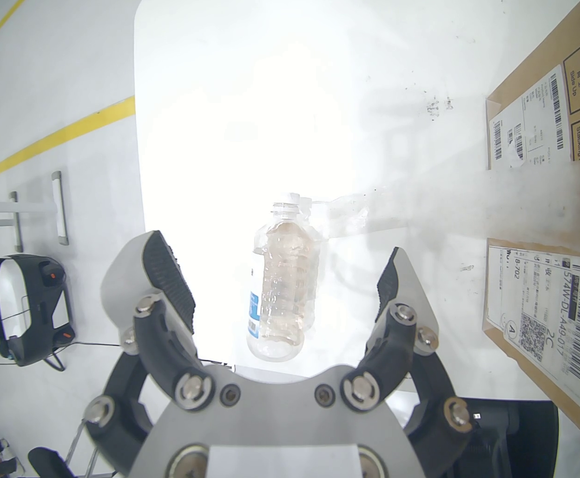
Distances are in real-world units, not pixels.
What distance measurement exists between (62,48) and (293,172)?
2122mm

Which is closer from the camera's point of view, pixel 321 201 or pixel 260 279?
pixel 260 279

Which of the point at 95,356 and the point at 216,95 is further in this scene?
the point at 95,356

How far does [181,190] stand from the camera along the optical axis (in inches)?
12.42

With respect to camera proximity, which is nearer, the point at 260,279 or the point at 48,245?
the point at 260,279

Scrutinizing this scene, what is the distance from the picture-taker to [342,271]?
0.265 metres

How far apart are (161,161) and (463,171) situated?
384 mm

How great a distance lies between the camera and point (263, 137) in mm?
275

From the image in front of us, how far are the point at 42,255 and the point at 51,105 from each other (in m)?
1.039

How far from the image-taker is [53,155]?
1297 millimetres

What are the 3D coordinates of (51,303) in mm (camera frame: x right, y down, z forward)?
(-1475, 399, 1217)

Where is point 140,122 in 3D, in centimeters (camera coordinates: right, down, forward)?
(-23.5, -18.4, 32.7)

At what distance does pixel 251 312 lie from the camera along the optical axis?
0.771ft

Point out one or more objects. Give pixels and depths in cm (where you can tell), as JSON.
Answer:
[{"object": "box", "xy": [511, 92], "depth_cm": 16.2}, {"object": "clear plastic bottle", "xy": [280, 289]}, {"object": "worktop", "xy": [268, 85], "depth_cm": 26.7}]

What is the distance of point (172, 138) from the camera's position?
313 millimetres

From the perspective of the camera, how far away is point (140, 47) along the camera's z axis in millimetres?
315

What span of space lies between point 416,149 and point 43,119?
2.235 meters

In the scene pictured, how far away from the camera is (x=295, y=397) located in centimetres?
6.2
